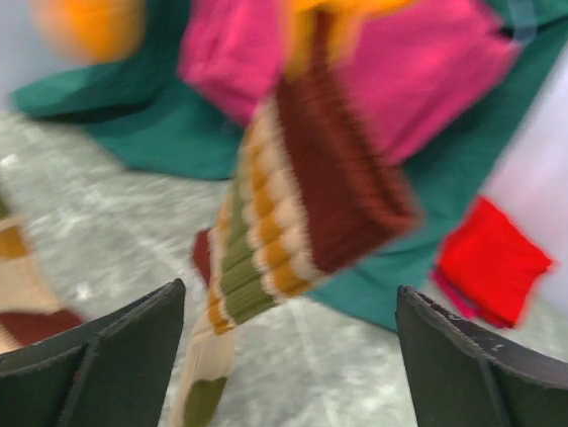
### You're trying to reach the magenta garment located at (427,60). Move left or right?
right

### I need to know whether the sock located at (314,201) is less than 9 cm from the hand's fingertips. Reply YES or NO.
YES.

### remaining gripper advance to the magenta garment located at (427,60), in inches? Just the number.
11.0

